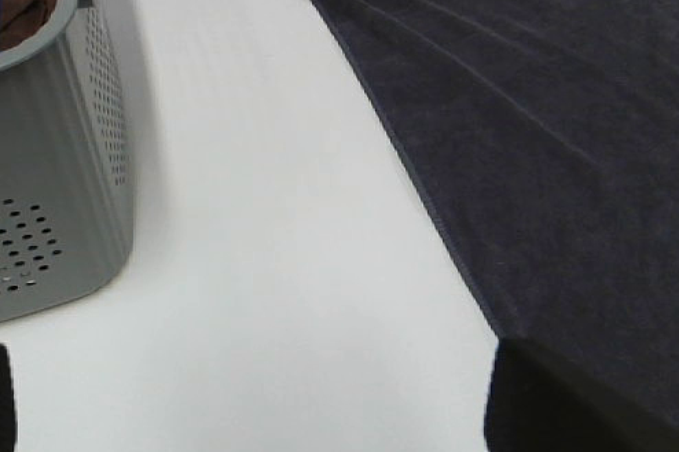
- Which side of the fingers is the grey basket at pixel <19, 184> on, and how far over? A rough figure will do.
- 11 centimetres to the left
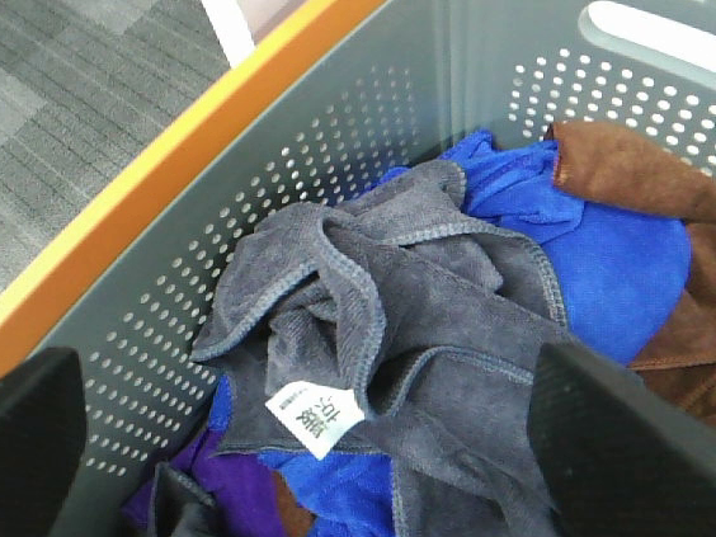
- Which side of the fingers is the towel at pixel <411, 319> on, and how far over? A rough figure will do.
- 4 centimetres to the right
